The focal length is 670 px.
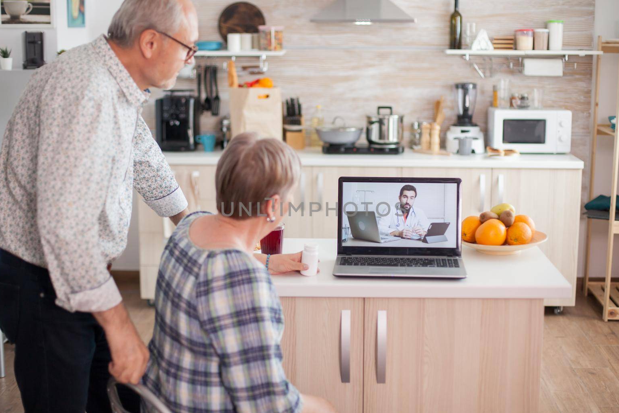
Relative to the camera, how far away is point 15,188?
1.49m

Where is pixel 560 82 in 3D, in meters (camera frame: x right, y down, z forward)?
(1.54, -0.76, 4.08)

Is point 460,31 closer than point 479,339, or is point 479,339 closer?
point 479,339

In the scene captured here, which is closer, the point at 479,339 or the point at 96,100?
the point at 96,100

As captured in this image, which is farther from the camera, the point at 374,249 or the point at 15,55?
the point at 15,55

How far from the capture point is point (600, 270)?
4226 millimetres

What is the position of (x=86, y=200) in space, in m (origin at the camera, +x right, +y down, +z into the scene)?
(-0.46, -0.01, 1.37)

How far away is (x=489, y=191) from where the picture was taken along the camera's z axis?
3.69 m

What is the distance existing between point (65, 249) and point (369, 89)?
121 inches

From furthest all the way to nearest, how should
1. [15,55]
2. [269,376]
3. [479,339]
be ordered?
[15,55], [479,339], [269,376]

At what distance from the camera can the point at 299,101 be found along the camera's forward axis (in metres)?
4.16

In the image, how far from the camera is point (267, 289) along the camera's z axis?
1326 millimetres

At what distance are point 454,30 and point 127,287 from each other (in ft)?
8.52

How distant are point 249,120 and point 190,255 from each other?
2547 millimetres

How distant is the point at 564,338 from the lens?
136 inches

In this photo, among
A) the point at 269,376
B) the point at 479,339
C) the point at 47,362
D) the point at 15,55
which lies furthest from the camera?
the point at 15,55

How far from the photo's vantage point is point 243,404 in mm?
1311

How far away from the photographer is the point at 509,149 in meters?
3.89

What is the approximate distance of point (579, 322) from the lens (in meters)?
3.65

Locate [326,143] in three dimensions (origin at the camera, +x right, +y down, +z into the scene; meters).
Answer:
(0.10, -0.37, 3.88)

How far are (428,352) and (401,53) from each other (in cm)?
263

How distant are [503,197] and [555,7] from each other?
127 cm

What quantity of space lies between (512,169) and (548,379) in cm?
120
